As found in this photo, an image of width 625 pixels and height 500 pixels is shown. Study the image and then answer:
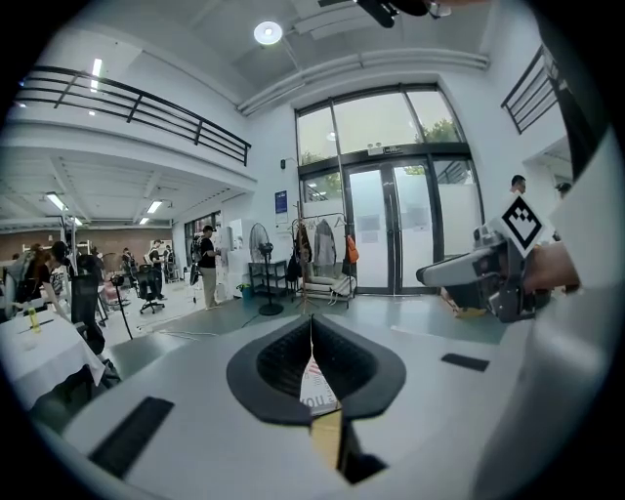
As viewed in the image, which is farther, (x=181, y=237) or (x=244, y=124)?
(x=181, y=237)

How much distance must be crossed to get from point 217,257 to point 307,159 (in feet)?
9.616

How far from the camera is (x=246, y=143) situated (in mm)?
3021

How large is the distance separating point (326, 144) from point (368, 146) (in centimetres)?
87.8

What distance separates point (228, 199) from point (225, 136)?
1.605 meters

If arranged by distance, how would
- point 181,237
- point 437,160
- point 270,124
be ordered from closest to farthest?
point 437,160, point 270,124, point 181,237

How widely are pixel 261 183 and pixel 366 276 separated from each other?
9.737ft

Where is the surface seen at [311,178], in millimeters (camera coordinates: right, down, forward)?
(12, -1417, 2947)

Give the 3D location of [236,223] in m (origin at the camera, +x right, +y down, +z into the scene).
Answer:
(-1.594, -0.476, 2.969)

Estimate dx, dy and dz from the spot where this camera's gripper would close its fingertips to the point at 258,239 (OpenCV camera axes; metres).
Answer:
(-0.826, -0.137, 2.116)

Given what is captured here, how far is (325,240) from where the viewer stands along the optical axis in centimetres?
250.3

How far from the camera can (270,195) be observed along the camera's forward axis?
2.989m

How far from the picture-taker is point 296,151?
2.909 m

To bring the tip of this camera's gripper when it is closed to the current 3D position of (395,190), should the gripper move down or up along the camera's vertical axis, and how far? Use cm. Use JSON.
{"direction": "up", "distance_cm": 101.5}

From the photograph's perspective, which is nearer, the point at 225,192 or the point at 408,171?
the point at 408,171

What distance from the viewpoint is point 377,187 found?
7.958 ft

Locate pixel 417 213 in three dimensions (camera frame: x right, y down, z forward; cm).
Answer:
(184.8, -54.9, 218.3)

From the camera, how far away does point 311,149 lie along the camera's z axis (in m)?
2.887

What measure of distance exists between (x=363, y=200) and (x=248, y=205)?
8.322 ft

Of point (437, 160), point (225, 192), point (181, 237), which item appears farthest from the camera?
point (181, 237)

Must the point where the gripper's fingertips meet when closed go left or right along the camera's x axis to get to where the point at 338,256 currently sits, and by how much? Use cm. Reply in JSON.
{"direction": "right", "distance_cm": 50.6}

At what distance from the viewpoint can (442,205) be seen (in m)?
2.022

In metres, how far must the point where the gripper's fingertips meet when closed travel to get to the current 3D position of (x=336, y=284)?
2.578

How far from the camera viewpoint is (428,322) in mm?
1407

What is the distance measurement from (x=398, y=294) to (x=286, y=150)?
3634mm

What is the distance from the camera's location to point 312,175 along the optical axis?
9.523 feet

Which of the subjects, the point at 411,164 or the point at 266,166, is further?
the point at 266,166
